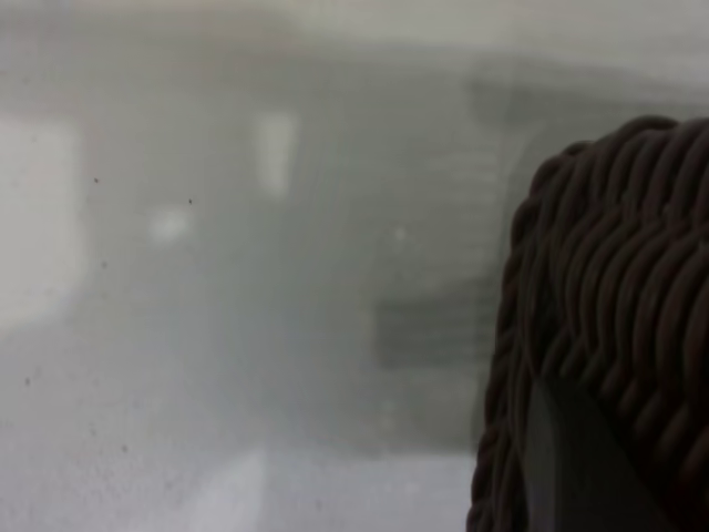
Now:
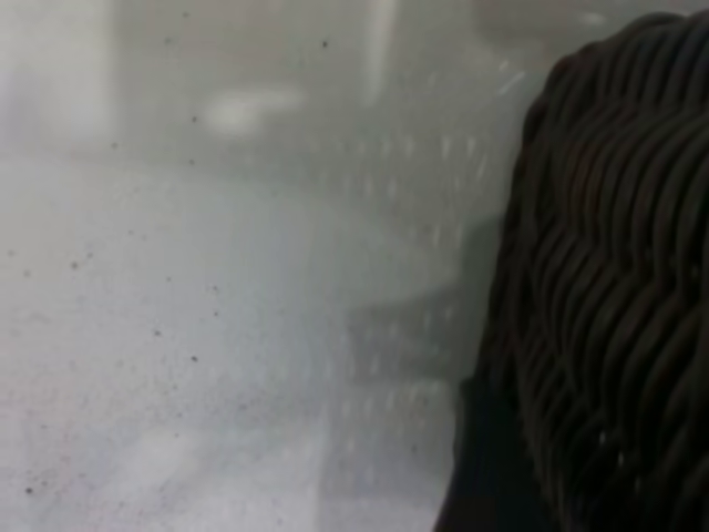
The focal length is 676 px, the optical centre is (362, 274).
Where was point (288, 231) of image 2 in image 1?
[182, 337]
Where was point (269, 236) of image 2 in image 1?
[168, 343]
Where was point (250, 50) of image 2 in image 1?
[135, 213]
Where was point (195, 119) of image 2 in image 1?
[99, 265]
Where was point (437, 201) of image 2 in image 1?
[297, 299]
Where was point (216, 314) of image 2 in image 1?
[134, 408]
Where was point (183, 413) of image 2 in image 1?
[117, 492]
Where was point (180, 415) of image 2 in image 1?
[114, 493]
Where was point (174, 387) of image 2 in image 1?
[107, 471]
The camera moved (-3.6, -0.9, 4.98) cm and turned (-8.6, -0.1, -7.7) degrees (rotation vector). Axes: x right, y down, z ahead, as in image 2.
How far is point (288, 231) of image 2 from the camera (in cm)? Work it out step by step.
In image 1: (182, 337)
Lens distortion: small
Corrected for the turn = (182, 337) rotated by (8.6, 0.1, 7.7) degrees = (183, 211)
Shift in x = 183 − 288 = -105 px
Pixels from centre = 183 − 362 = -179 px
Depth = (focal length × move right − pixels from centre × move ahead) / shift = (676 × (-3.6) − (-179) × 4.98) / (-105) = (-2433.6 − (-891.42)) / (-105) = -1542.18 / (-105) = 14.7 cm
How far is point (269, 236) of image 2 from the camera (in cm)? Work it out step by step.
In image 1: (168, 343)
Lens distortion: small
Corrected for the turn = (168, 343) rotated by (8.6, 0.1, 7.7) degrees = (169, 215)
Shift in x = 169 − 269 = -100 px
Pixels from centre = 169 − 362 = -193 px
Depth = (focal length × move right − pixels from centre × move ahead) / shift = (676 × (-3.6) − (-193) × 4.98) / (-100) = (-2433.6 − (-961.14)) / (-100) = -1472.46 / (-100) = 14.7 cm
